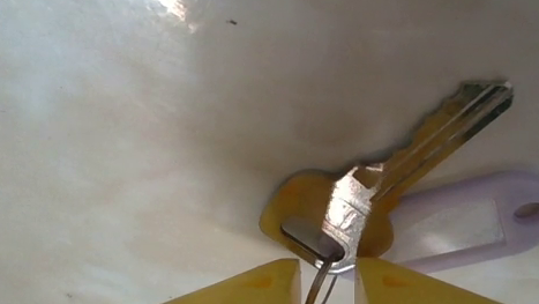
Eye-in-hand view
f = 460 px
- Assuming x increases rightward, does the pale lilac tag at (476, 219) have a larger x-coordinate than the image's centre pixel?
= yes
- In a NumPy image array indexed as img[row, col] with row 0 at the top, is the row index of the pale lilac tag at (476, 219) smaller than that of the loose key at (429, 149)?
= no
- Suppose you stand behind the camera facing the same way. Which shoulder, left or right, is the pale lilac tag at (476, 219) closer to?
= right
